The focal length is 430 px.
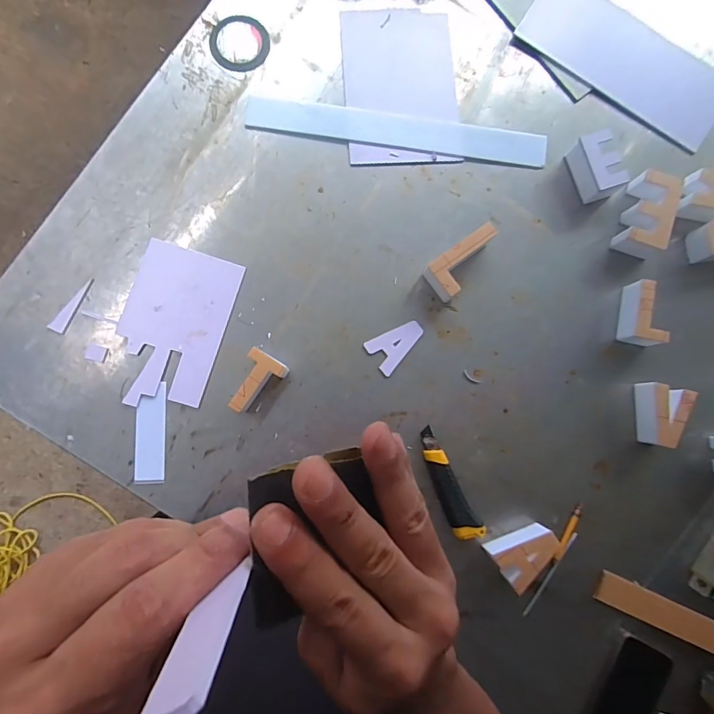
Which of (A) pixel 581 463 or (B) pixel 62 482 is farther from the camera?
(B) pixel 62 482

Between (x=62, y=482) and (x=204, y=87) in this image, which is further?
(x=62, y=482)

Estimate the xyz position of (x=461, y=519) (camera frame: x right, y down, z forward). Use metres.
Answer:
(0.142, 0.221, 0.581)

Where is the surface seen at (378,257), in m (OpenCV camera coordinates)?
(0.032, -0.147, 0.633)

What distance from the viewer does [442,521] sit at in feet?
1.953

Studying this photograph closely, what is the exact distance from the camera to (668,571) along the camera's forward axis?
0.594 metres

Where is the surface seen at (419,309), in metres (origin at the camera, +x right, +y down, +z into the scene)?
(0.091, -0.070, 0.630)

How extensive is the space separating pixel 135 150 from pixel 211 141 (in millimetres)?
110

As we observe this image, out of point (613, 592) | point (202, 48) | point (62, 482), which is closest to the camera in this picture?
point (613, 592)

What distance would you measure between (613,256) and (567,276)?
0.085 metres

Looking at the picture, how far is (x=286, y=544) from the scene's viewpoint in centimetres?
14.9

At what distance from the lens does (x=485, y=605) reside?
0.609 m

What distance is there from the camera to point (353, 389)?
610mm

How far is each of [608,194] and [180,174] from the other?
0.649m

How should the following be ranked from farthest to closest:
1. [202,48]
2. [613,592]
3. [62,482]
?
[62,482] > [202,48] > [613,592]

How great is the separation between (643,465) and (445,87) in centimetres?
64.7

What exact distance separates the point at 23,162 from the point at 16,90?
0.231 m

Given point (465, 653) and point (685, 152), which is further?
point (685, 152)

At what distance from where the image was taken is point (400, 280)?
0.631m

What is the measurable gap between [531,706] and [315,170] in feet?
2.656

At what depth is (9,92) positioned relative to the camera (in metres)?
1.402

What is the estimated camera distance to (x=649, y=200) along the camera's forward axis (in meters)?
0.630

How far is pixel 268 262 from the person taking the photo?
62.1 cm
